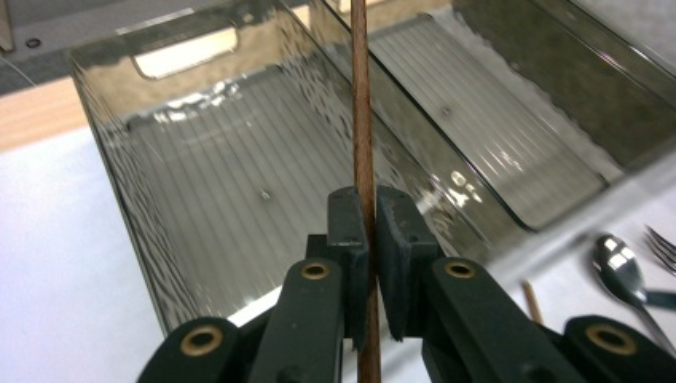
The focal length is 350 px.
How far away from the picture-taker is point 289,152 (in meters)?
0.289

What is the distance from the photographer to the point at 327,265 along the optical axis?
0.227 feet

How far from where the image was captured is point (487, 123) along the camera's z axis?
12.29 inches

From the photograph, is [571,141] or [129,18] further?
[129,18]

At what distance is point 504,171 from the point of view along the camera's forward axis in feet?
0.943

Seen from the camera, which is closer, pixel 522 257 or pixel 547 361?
pixel 547 361

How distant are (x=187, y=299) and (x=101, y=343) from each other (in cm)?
5.9

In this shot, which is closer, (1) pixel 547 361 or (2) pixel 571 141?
(1) pixel 547 361

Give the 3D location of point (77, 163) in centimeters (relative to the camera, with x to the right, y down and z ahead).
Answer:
(-21.1, -2.3, 27.8)

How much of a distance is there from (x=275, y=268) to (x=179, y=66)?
18.9 centimetres

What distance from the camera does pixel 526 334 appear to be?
0.169ft

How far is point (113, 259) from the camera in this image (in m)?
0.242

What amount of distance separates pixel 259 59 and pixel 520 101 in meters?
0.251

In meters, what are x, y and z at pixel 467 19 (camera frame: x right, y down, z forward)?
(0.137, -0.181, 0.361)

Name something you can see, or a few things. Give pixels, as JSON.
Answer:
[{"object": "thin brown wooden chopstick", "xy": [361, 104]}]

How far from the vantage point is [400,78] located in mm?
336

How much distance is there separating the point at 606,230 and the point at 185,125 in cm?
35.4

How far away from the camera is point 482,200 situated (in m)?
0.201
